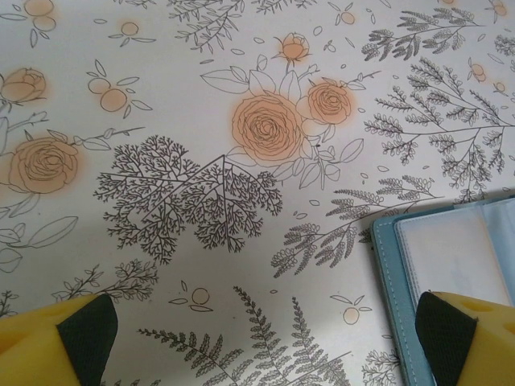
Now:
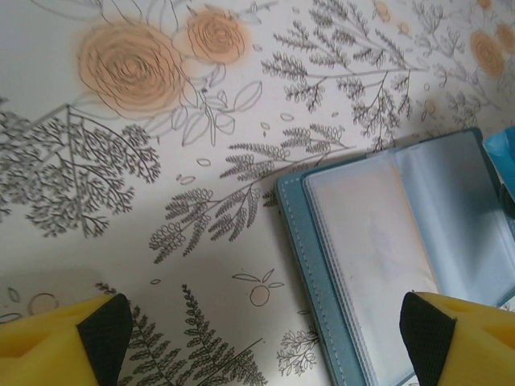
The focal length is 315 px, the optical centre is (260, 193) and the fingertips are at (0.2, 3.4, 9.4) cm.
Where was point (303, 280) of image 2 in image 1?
[389, 308]
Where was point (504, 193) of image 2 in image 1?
out of view
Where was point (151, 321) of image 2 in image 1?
[268, 321]
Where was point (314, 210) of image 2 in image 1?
[403, 250]
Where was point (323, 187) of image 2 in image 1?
[412, 231]
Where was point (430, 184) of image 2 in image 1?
out of view
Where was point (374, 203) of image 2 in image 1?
[459, 250]
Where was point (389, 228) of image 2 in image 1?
[472, 274]
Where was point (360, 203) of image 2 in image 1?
[446, 249]
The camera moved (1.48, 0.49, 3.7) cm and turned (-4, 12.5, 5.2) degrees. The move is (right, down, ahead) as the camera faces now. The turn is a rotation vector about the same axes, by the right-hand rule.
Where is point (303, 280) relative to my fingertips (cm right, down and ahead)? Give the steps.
Match in image 1: (389, 308)
Lens distortion: small, but the point shifts too little to triangulate reliably
Depth by eye ≈ 12.9 cm
Right of the camera = (x − centre x) × depth / focal length = (303 − 260) × 12.9 / 315 = 1.8 cm
Down from the camera = (y − centre y) × depth / focal length = (280 − 193) × 12.9 / 315 = 3.6 cm
From the fingertips = (right, down, depth) − fingertips = (1.8, 3.6, 12.9) − (0.2, 3.4, 9.4) = (1.6, 0.2, 3.5) cm
Between the fingers? no
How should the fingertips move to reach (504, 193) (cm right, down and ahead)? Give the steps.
Match in image 1: out of view, so can't triangulate
Depth by eye ≈ 18.8 cm
Right of the camera ≈ 14.8 cm
Down from the camera ≈ 0.0 cm
From the fingertips = (right, down, depth) − fingertips = (14.8, 0.0, 18.8) − (0.2, 3.4, 9.4) = (14.6, -3.4, 9.4) cm
Between the fingers? no
